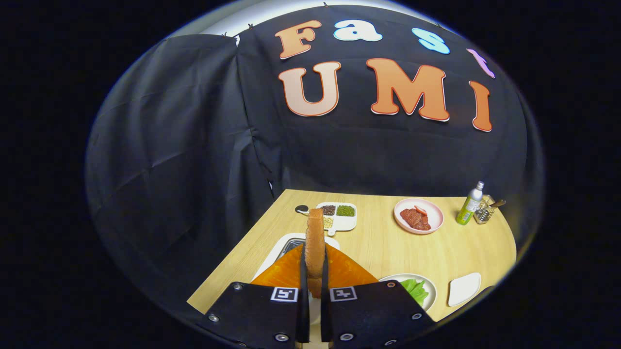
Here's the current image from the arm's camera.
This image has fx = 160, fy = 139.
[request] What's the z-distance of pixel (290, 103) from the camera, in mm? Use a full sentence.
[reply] The distance from the camera to pixel (290, 103) is 752 mm.
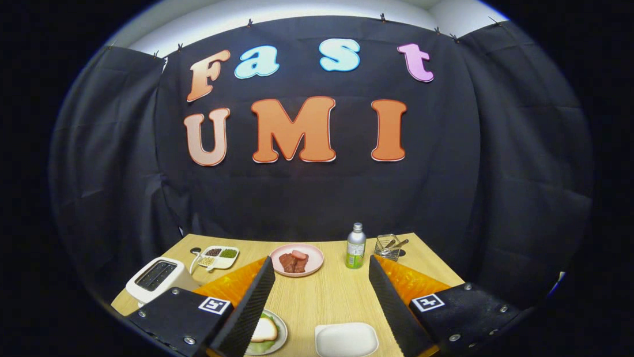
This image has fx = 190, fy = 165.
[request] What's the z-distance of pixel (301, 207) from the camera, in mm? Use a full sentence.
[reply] The distance from the camera to pixel (301, 207) is 851 mm.
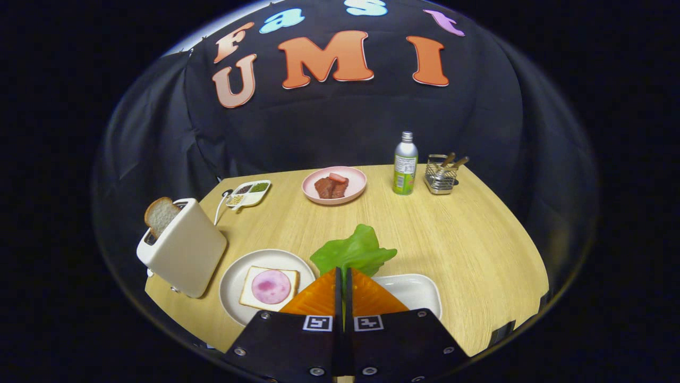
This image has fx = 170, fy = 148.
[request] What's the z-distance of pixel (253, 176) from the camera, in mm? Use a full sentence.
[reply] The distance from the camera to pixel (253, 176) is 706 mm.
